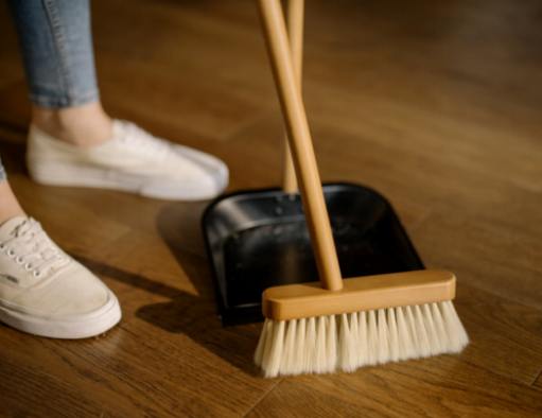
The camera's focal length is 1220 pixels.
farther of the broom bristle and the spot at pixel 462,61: The spot at pixel 462,61.
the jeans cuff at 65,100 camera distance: 1.66 metres.
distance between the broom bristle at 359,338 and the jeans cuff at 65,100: 0.56 metres.
